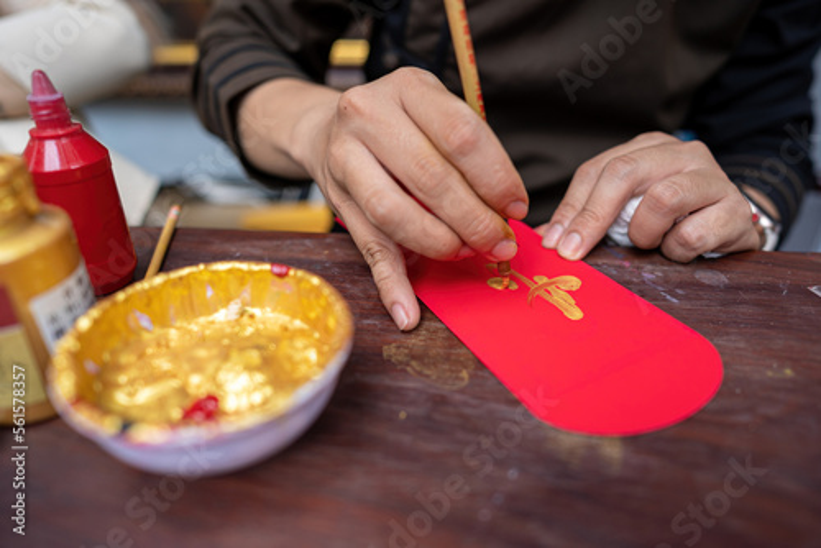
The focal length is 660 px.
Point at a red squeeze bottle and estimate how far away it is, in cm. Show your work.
Pixel: (79, 186)
Edge pixels: (32, 76), (122, 286)
Span in pixels = sqrt((122 - 32)^2 + (286 - 76)^2) = 228 px
Physical span: about 11.0 cm
Distance from the camera = focal length * physical span / span in pixels = 660 * 11.0 / 228 = 31.8 cm
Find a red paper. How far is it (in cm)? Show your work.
Pixel: (573, 340)
Edge pixels: (409, 268), (708, 399)
Span in pixels = sqrt((708 - 409)^2 + (399 - 268)^2) = 326 px
Physical span: about 15.4 cm
Distance from the camera = focal length * physical span / span in pixels = 660 * 15.4 / 326 = 31.2 cm
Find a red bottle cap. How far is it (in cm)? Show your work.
Pixel: (46, 104)
Edge pixels: (35, 71), (56, 127)
Span in pixels = sqrt((56 - 35)^2 + (127 - 71)^2) = 60 px
Physical span: about 2.8 cm
Distance from the camera = focal length * physical span / span in pixels = 660 * 2.8 / 60 = 30.8 cm
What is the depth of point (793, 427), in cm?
26.7
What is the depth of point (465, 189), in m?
0.329
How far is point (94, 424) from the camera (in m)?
0.214
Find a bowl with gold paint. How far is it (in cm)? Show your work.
Pixel: (204, 366)
Edge pixels: (53, 402), (352, 330)
Span in pixels = sqrt((352 - 53)^2 + (402 - 330)^2) = 308 px
Physical span: about 12.0 cm
Distance from the camera = focal length * physical span / span in pixels = 660 * 12.0 / 308 = 25.7 cm
